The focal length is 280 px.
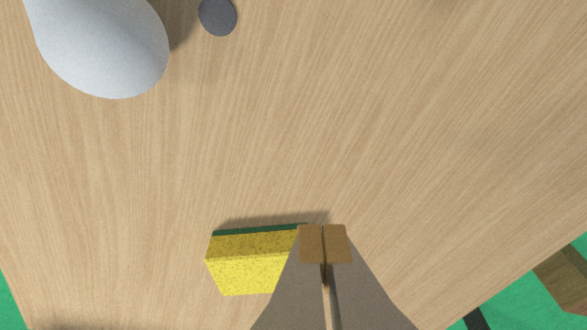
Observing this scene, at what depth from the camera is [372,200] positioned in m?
0.240

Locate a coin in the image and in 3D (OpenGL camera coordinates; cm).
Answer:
(217, 16), at (-4.1, 8.1, -15.5)

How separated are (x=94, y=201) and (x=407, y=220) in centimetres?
27.2

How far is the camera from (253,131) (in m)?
0.200

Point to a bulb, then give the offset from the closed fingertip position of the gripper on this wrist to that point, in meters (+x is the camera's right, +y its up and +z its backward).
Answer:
(101, 44), offset (-0.089, 0.076, -0.014)

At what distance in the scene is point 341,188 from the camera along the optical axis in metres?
0.232

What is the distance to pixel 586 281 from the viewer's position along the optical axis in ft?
4.208

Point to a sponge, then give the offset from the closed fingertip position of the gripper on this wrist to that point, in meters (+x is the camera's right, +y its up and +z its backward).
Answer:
[249, 258], offset (-0.045, -0.050, -0.131)

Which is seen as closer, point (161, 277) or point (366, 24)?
point (366, 24)

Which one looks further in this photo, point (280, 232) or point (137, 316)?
point (137, 316)

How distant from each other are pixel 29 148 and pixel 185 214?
120mm

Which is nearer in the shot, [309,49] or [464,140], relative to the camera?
[309,49]

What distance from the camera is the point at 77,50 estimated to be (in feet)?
0.379

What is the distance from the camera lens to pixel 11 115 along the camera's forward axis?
7.58 inches

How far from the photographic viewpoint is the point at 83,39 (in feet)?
0.375

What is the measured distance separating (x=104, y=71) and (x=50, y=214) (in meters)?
0.201

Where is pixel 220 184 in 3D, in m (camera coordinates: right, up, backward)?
(-0.059, -0.016, -0.229)

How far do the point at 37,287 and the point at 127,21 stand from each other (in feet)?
1.162

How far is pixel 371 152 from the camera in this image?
0.211 metres

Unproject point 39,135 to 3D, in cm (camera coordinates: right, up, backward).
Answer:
(-18.0, 2.1, -20.2)
